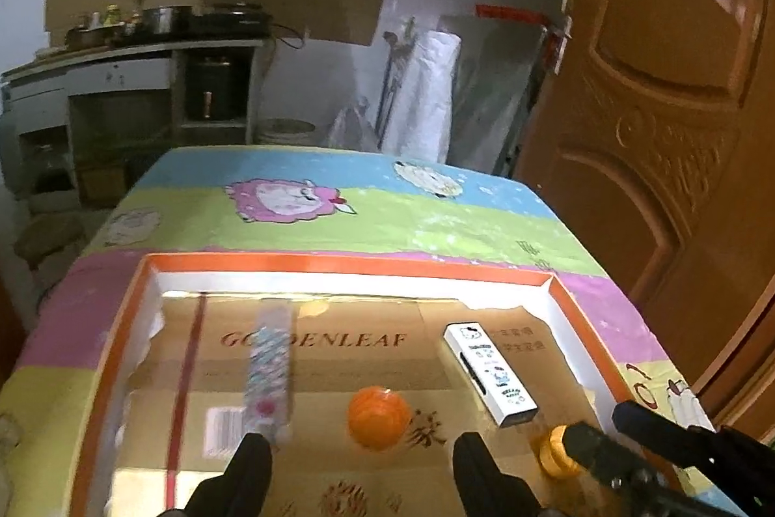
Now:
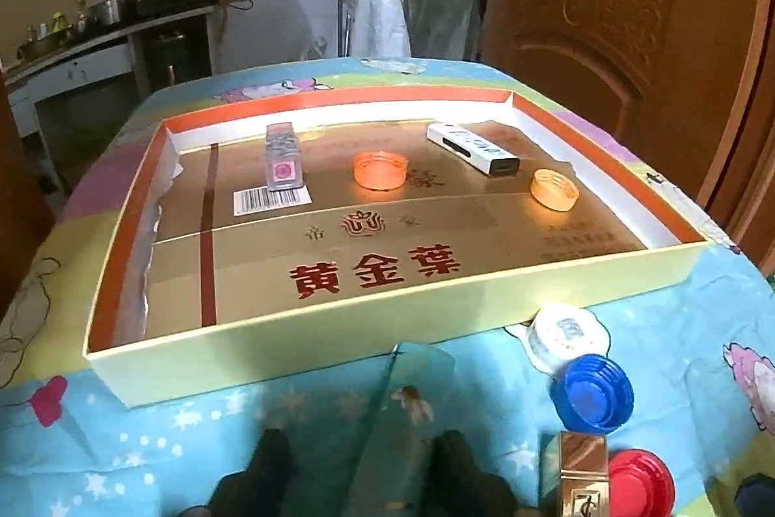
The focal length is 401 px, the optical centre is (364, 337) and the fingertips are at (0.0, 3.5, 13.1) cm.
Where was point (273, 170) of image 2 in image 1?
[255, 404]
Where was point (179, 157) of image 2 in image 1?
[162, 302]
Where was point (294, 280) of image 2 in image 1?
out of view
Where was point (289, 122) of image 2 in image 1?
[289, 299]
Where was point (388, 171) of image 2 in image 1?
[386, 424]
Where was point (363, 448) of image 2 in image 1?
out of view
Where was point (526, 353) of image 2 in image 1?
out of view
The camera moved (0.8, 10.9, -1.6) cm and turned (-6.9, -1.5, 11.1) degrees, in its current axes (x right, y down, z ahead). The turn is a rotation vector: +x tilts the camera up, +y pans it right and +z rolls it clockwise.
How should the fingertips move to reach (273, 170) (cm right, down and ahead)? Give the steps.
In image 1: (255, 404)
Lens distortion: too large to triangulate
Depth ≈ 19.9 cm
Right of the camera ≈ -4.9 cm
Down from the camera ≈ -9.0 cm
Offset = (right, down, depth) - fingertips = (-4.9, -9.0, 19.9) - (0.0, 3.5, 13.1) = (-4.9, -12.5, 6.8) cm
Would closing now pinch that exact spot? no
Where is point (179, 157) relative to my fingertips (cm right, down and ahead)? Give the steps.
In image 1: (162, 302)
Lens distortion: too large to triangulate
Depth ≈ 26.0 cm
Right of the camera ≈ -14.1 cm
Down from the camera ≈ -13.8 cm
Offset = (right, down, depth) - fingertips = (-14.1, -13.8, 26.0) - (0.0, 3.5, 13.1) = (-14.1, -17.3, 12.9) cm
Would closing now pinch that exact spot? no
